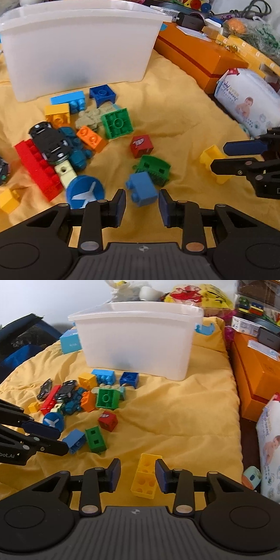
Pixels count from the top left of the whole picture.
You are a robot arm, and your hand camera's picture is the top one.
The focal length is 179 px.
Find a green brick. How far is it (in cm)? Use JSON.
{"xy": [153, 167], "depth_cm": 19.4}
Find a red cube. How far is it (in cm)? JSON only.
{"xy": [142, 145], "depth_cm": 20.1}
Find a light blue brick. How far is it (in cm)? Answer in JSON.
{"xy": [142, 191], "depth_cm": 16.2}
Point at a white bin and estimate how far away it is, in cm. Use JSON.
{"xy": [79, 48], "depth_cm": 20.4}
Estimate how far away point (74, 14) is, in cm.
15.1
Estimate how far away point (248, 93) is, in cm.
28.3
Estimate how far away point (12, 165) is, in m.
0.16
